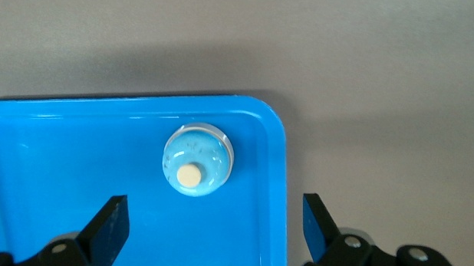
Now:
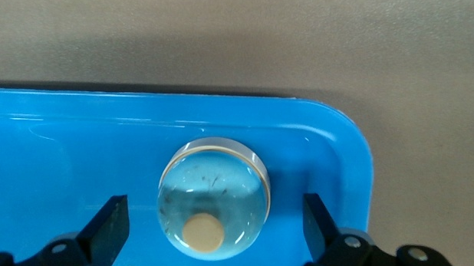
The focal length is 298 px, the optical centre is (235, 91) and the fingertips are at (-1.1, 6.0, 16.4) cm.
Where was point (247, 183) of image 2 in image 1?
[214, 146]
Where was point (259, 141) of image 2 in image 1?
[223, 123]
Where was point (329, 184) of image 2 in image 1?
[265, 147]
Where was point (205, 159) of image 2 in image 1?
[189, 134]
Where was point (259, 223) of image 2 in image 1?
[224, 171]
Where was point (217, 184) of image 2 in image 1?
[195, 148]
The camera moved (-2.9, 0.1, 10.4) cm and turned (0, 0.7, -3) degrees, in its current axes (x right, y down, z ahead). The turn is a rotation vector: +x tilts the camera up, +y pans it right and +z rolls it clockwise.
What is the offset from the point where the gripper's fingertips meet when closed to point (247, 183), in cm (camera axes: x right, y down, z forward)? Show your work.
Match in image 1: (214, 146)
Lens distortion: small
Without the rotation = (214, 146) rotated by (0, -0.7, 3) degrees = (207, 145)
Disparity in x = 207 - 247 = -40 px
Pixels from centre = 207 - 235 = -28 px
Depth = (focal length * move right - pixels from centre * move ahead) / disparity = (298 * (-2.9) - (-28) * 10.4) / (-40) = (-864.2 - (-291.2)) / (-40) = -573 / (-40) = 14.3 cm
Right of the camera = (x - centre x) * depth / focal length = (247 - 235) * 14.3 / 298 = 0.6 cm
Down from the camera = (y - centre y) * depth / focal length = (183 - 91) * 14.3 / 298 = 4.4 cm
Offset = (right, down, depth) - fingertips = (0.6, 4.4, 14.3) - (-1.1, 6.0, 16.4) = (1.7, -1.6, -2.1) cm
Between the fingers? maybe
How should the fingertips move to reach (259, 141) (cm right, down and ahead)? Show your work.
Match in image 1: (223, 123)
Lens distortion: small
Without the rotation = (223, 123) rotated by (0, -0.7, 3) degrees = (218, 122)
Disparity in x = 218 - 259 = -41 px
Pixels from centre = 218 - 235 = -17 px
Depth = (focal length * move right - pixels from centre * move ahead) / disparity = (298 * (-2.9) - (-17) * 10.4) / (-41) = (-864.2 - (-176.8)) / (-41) = -687.4 / (-41) = 16.8 cm
Right of the camera = (x - centre x) * depth / focal length = (259 - 235) * 16.8 / 298 = 1.4 cm
Down from the camera = (y - centre y) * depth / focal length = (141 - 91) * 16.8 / 298 = 2.8 cm
Offset = (right, down, depth) - fingertips = (1.4, 2.8, 16.8) - (-1.1, 6.0, 16.4) = (2.5, -3.2, 0.4) cm
Between the fingers? no
